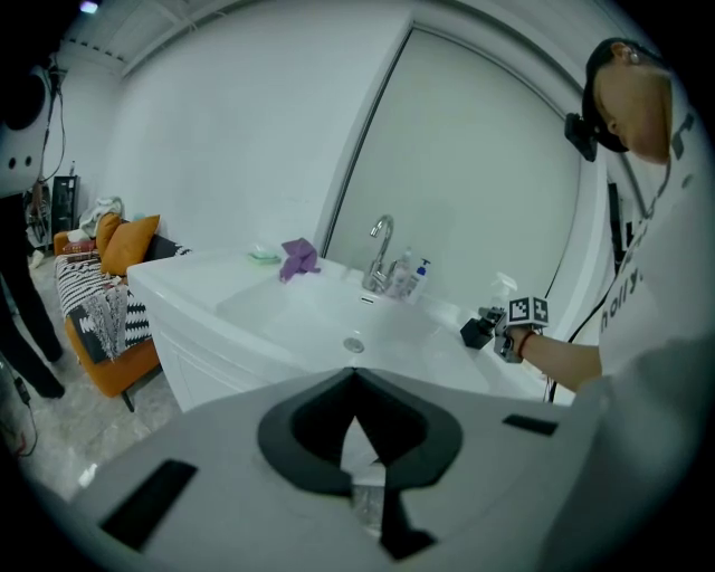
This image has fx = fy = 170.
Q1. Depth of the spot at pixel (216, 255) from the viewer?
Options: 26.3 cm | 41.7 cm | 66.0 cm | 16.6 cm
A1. 41.7 cm

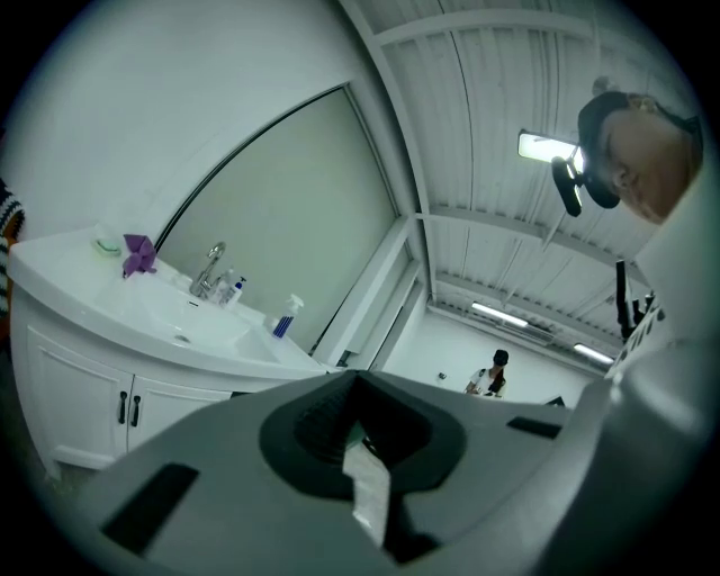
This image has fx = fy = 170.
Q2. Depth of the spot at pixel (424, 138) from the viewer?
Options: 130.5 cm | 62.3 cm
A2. 130.5 cm

